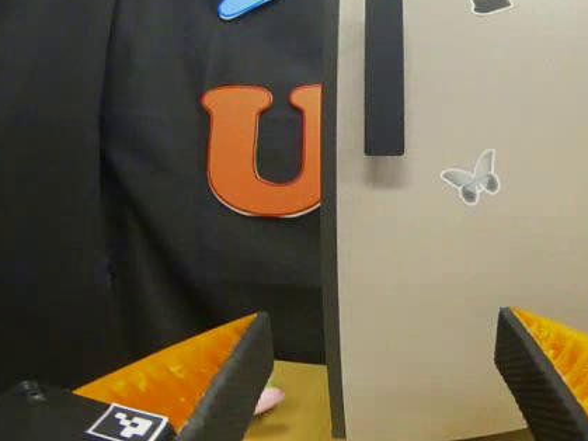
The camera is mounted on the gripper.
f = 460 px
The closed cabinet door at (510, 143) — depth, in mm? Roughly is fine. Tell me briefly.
The distance from the camera to the closed cabinet door at (510, 143) is 326 mm.
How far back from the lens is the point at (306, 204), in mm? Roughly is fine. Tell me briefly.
From where the picture was taken, the point at (306, 204) is about 855 mm away.
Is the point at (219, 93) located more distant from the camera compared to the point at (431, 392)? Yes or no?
yes
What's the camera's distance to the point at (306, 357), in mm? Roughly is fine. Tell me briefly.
The camera is separated from the point at (306, 357) by 899 mm.
